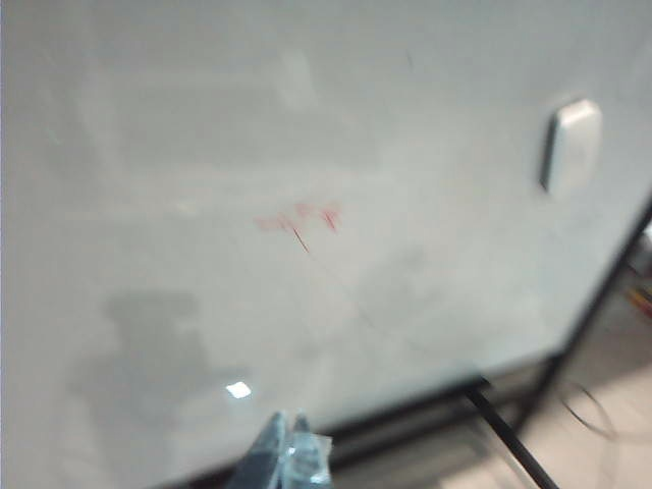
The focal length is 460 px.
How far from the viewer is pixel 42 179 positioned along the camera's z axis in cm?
38.0

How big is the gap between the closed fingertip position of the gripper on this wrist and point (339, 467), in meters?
0.91

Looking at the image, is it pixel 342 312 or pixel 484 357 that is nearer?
pixel 342 312

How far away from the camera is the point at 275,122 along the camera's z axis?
44.5cm

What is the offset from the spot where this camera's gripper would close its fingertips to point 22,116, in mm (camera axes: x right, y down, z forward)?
(-226, -135, 254)

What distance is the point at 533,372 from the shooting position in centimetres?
120.2

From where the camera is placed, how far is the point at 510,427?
133.3cm

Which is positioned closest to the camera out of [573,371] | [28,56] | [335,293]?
[28,56]

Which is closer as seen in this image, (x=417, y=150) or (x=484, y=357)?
(x=417, y=150)

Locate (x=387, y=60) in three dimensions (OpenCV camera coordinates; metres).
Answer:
(0.053, -0.184, 0.462)

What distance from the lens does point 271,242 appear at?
524mm

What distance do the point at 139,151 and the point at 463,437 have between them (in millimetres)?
1313

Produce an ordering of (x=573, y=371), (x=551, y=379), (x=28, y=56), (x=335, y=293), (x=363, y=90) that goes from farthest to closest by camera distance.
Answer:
1. (x=573, y=371)
2. (x=551, y=379)
3. (x=335, y=293)
4. (x=363, y=90)
5. (x=28, y=56)

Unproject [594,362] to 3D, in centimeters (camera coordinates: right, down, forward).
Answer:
(98.9, 44.4, 177.0)

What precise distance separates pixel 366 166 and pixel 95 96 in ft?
0.91

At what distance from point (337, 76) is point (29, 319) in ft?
1.24

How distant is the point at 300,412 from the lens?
0.74m

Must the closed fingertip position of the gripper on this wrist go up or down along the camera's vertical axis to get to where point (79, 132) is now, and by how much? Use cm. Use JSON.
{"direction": "up", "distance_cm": 12.9}

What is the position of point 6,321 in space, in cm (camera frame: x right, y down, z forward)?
(-30.8, 7.1, 43.5)

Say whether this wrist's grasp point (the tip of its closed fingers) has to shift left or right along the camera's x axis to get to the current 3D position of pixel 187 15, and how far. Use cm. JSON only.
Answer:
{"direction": "left", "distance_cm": 10.5}

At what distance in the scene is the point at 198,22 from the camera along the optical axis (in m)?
0.37

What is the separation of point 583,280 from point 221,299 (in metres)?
0.76

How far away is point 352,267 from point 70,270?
0.32 metres

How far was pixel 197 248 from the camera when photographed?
483 mm

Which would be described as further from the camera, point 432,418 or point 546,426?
point 546,426

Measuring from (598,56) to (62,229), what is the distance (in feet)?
2.13

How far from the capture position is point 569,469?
1378 millimetres
